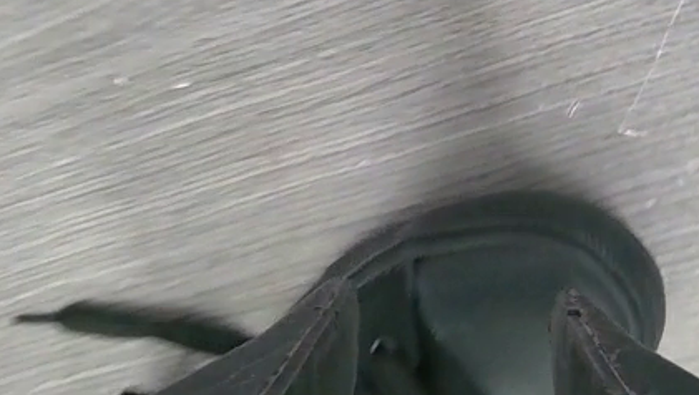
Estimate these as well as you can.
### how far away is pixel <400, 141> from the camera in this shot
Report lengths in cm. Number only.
22.9

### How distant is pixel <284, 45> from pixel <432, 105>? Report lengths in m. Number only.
0.051

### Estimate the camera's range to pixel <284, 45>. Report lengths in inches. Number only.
9.2

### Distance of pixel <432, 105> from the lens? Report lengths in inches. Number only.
8.8

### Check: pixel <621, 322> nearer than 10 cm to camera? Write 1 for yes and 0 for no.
0

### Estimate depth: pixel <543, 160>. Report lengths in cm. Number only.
21.6

